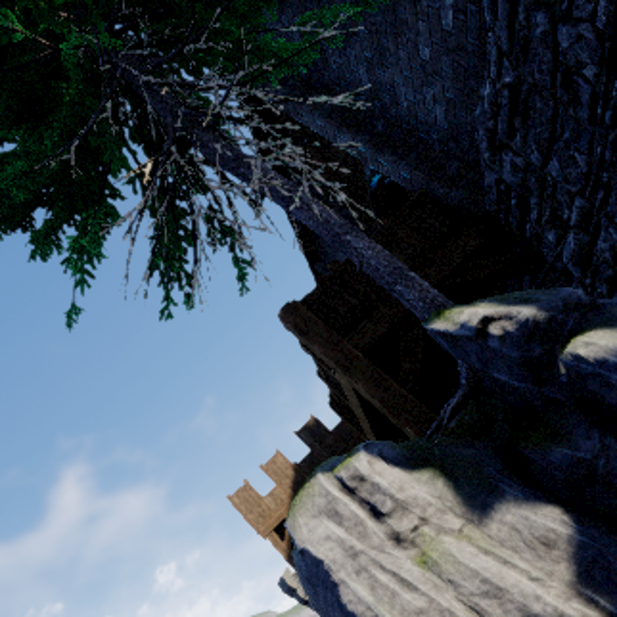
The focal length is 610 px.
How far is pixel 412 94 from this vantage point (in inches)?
343

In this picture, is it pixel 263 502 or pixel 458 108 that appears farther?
pixel 263 502

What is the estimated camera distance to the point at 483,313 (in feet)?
12.5

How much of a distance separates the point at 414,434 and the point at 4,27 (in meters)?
5.67

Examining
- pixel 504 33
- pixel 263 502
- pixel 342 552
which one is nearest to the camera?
pixel 342 552

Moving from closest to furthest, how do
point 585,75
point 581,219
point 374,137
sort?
1. point 585,75
2. point 581,219
3. point 374,137

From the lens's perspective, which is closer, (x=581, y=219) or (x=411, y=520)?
(x=411, y=520)

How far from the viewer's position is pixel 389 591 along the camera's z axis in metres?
3.47

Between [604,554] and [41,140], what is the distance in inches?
282

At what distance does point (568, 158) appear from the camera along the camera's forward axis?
248 inches

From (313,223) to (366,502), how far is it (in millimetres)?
2852

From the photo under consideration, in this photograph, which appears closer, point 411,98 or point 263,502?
point 411,98

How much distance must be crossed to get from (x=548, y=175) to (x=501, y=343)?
12.0 ft

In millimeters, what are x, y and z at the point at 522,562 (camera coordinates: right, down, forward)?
(1246, 1482, 3334)

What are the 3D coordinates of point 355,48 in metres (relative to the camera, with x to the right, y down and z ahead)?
(0.70, -3.55, 9.09)

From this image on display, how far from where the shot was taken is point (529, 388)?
149 inches

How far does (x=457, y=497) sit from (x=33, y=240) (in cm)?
662

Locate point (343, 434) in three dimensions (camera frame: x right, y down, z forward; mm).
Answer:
(1591, 5504, 25719)

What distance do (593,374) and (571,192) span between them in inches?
159

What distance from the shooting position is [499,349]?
3758mm

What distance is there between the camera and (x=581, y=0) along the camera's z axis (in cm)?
500

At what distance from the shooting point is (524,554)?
3.36 metres

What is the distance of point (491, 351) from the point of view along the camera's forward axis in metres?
3.85
